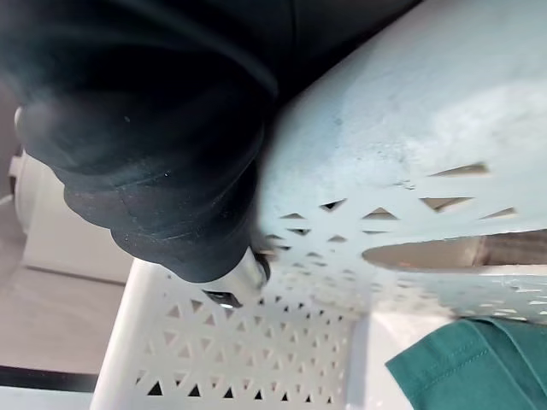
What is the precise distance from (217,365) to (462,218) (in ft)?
0.422

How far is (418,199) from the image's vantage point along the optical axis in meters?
0.059

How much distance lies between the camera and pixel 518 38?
0.033 m

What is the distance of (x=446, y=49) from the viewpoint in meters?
0.038

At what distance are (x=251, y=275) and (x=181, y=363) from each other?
60mm

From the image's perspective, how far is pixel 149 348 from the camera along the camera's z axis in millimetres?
112

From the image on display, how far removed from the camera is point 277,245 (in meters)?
0.099

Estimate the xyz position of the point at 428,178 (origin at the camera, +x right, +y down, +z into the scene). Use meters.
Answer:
(0.032, -0.007, 0.052)

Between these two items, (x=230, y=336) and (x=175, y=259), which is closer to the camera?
(x=175, y=259)

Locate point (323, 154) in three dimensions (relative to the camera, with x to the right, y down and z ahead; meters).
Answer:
(0.013, -0.014, 0.058)

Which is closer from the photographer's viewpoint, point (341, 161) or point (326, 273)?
point (341, 161)

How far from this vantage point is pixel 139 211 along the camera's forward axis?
56 millimetres

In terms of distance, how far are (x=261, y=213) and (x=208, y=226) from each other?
0.020 m

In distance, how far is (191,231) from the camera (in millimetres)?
63

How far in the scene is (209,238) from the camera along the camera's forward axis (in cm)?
6.6

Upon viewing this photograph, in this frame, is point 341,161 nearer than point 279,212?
Yes

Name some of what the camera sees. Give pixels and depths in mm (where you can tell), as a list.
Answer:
- green garment [461,376]
- laundry basket [409,128]: 45 mm
